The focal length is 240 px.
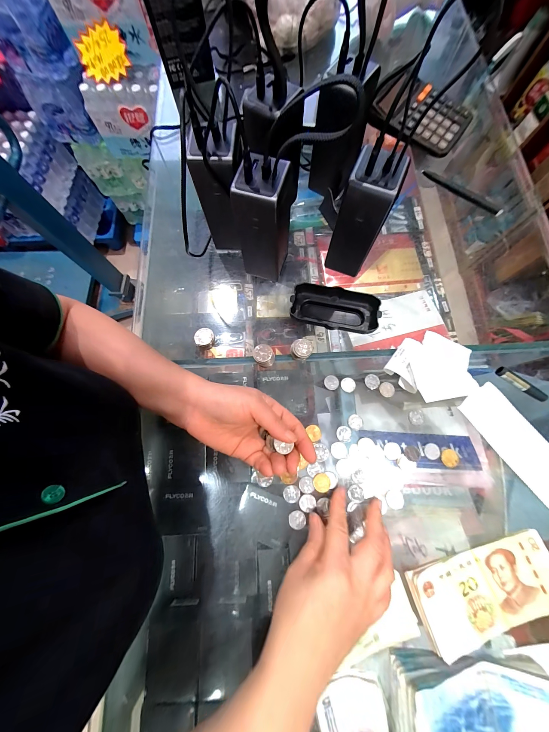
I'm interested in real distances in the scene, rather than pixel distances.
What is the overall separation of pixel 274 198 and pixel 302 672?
1.247 feet

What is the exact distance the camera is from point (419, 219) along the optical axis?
593 mm

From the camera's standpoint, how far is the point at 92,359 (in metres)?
0.259

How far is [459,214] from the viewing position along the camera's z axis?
155.5 centimetres

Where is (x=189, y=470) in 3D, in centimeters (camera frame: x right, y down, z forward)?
(-12.2, 15.0, 34.9)

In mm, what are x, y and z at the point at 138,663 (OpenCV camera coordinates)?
(-156, 340, 279)

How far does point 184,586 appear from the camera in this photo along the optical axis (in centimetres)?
34.1

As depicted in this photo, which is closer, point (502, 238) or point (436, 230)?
point (502, 238)

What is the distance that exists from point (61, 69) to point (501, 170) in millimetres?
1895

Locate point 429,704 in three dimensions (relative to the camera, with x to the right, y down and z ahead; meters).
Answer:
(0.132, 0.289, 0.209)

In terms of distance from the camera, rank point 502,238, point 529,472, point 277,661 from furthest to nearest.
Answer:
point 502,238 → point 529,472 → point 277,661

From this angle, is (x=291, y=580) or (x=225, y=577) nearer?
(x=291, y=580)

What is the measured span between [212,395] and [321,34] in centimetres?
65.9

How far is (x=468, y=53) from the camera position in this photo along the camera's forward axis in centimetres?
113.1

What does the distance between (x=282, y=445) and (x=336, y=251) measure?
0.801ft

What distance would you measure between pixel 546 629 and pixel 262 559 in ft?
4.321

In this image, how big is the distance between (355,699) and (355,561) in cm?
13.4

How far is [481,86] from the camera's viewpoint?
1.207 metres

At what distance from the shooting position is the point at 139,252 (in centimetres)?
150.7

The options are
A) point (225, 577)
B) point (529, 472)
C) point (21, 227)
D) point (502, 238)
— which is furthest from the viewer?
point (21, 227)

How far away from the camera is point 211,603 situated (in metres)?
0.318

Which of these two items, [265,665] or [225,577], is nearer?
[265,665]

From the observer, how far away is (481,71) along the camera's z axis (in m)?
1.181
